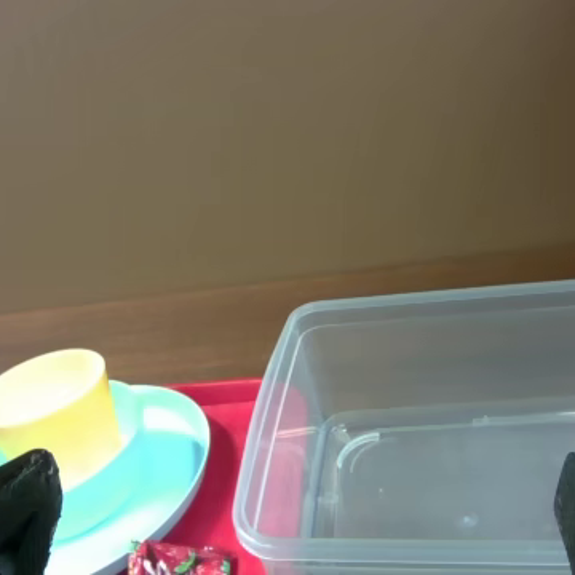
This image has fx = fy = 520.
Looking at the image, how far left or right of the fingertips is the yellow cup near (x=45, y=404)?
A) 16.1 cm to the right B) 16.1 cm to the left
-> B
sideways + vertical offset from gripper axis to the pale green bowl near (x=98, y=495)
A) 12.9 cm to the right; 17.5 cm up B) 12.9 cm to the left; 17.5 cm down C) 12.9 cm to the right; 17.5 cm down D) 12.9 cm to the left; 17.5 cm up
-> B
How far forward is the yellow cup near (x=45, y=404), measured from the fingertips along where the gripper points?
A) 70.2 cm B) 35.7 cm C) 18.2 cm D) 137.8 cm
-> C
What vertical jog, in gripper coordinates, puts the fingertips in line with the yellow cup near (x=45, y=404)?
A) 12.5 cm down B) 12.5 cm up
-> A
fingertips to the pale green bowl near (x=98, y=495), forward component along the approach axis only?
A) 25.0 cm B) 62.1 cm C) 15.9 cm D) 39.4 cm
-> C
